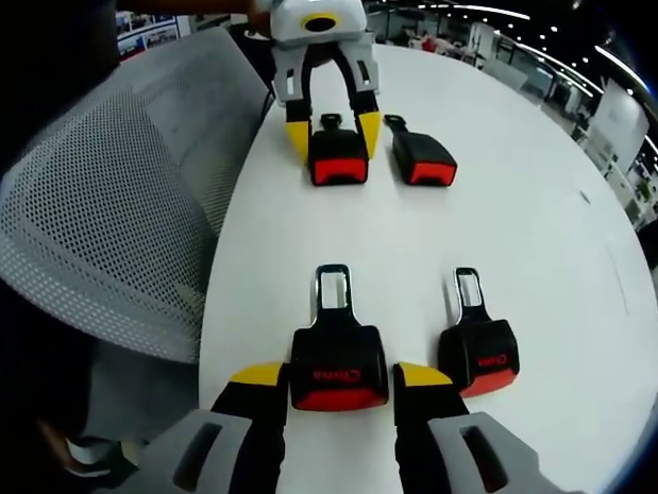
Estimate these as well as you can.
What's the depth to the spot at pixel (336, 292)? I'd estimate 15.2 cm.
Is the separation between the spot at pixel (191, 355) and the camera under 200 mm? yes
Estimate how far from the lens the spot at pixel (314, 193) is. Looks like 20.3 cm.
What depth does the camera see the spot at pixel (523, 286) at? I'd say 14.6 cm.
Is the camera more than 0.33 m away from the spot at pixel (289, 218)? no
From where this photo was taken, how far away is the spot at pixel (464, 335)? Close to 11.0 cm.
